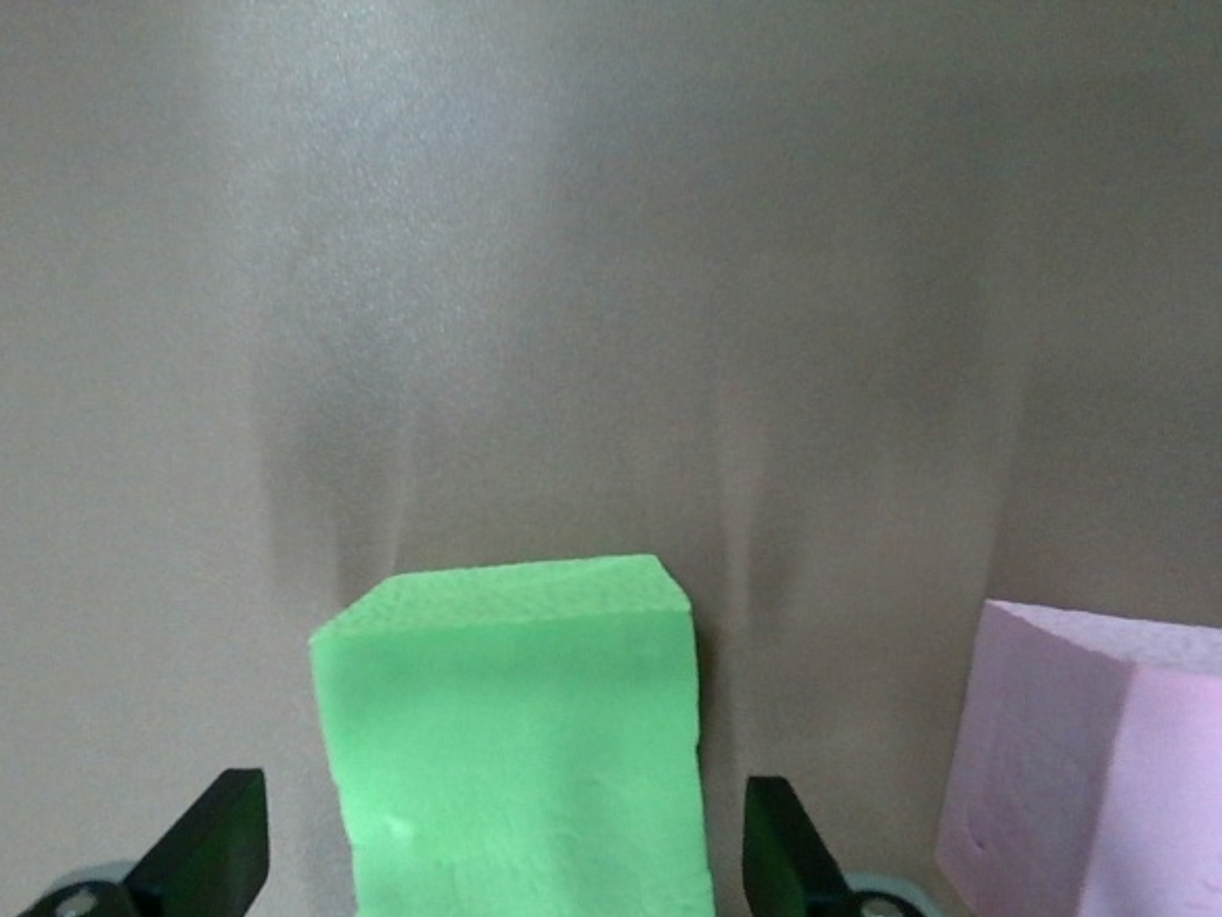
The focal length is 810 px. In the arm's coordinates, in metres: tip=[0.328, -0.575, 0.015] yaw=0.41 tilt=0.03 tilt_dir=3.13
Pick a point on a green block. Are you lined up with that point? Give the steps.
Green block: at (522, 765)
Spot straight below the gripper: (508, 818)
Gap right in the image: about 0.006 m
Gap up in the image: about 0.026 m
Image right, in the arm's axes = (cos(yaw), sin(yaw)) = (cos(0.41), sin(0.41)) = (0.917, 0.399)
Image up, in the arm's axes = (-sin(yaw), cos(yaw)) = (-0.399, 0.917)
Move = gap right * image right + gap up * image up = 0.006 * (0.917, 0.399) + 0.026 * (-0.399, 0.917) = (-0.005, 0.026) m
Target = tip + move = (0.328, -0.575) + (-0.005, 0.026) = (0.323, -0.549) m
Length of the move = sqrt((-0.005)^2 + 0.026^2) = 0.026 m
Lined up (within 0.02 m)? 0.026 >= 0.02, so no
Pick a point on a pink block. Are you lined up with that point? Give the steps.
Pink block: at (1097, 796)
Spot straight below the gripper: (508, 818)
Gap right in the image: about 0.099 m
Gap up in the image: about 0.017 m
Image right, in the arm's axes = (cos(yaw), sin(yaw)) = (cos(0.41), sin(0.41)) = (0.917, 0.399)
Image up, in the arm's axes = (-sin(yaw), cos(yaw)) = (-0.399, 0.917)
Move = gap right * image right + gap up * image up = 0.099 * (0.917, 0.399) + 0.017 * (-0.399, 0.917) = (0.084, 0.055) m
Target = tip + move = (0.328, -0.575) + (0.084, 0.055) = (0.412, -0.520) m
Length of the move = sqrt(0.084^2 + 0.055^2) = 0.100 m
Lined up (within 0.02 m)? 0.100 >= 0.02, so no
